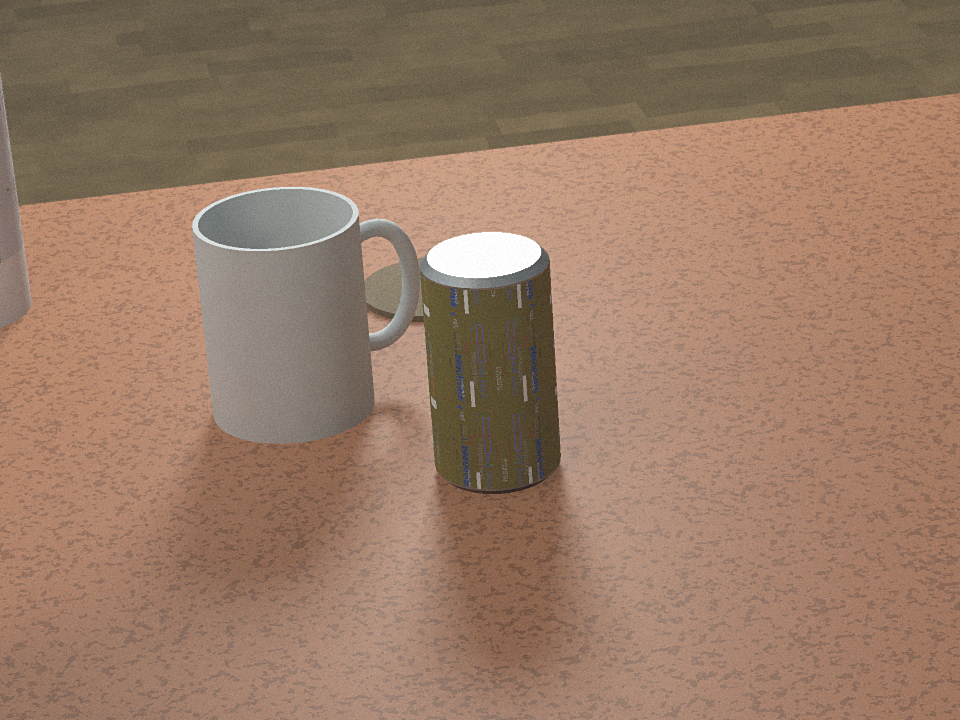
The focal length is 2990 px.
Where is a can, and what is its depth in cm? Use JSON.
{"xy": [491, 362], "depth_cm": 150.4}
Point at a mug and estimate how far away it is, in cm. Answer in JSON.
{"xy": [292, 311], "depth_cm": 157.6}
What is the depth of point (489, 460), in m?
1.528
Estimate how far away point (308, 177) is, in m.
1.961
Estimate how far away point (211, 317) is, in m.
1.598
